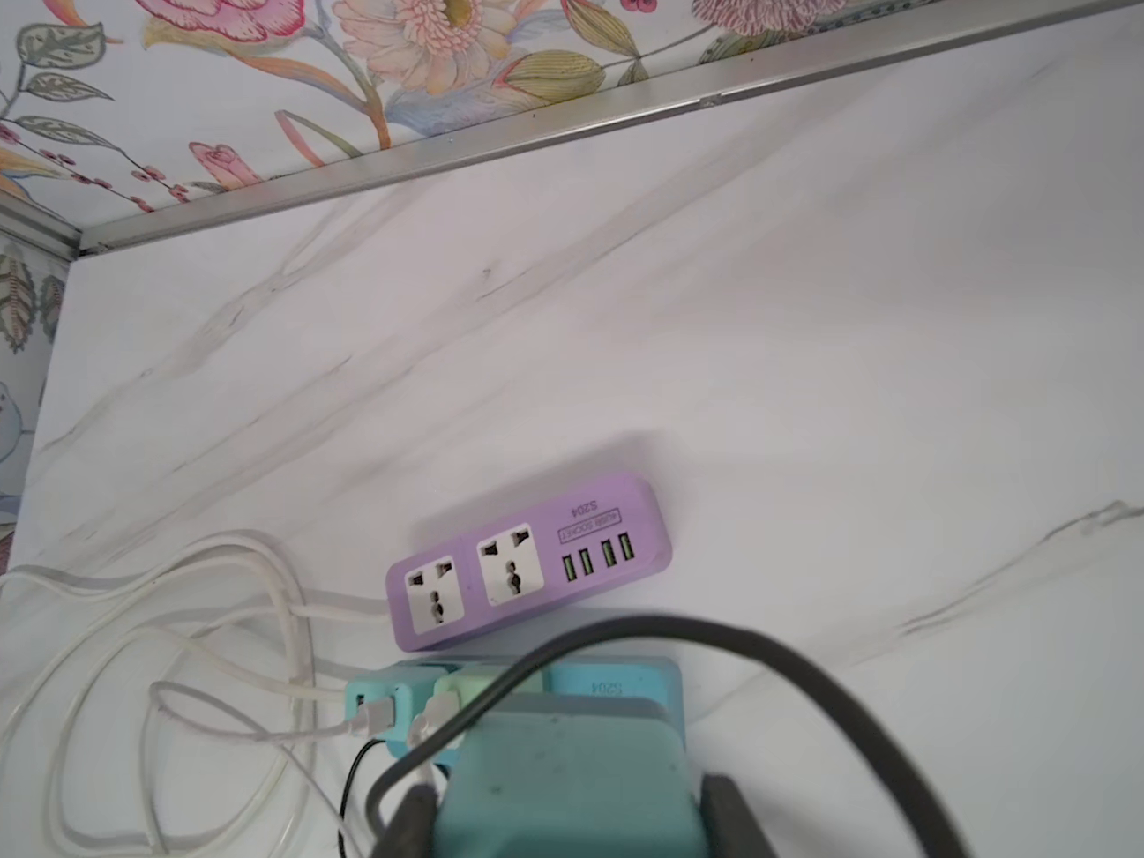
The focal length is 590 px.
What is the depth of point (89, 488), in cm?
52.9
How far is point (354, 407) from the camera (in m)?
0.416
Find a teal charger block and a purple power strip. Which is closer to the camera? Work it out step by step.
Teal charger block: pixel (570, 802), depth ≈ 8.7 cm
Purple power strip: pixel (587, 540), depth ≈ 29.7 cm
Comparison: 8.7 < 29.7
Answer: teal charger block
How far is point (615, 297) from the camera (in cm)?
34.7
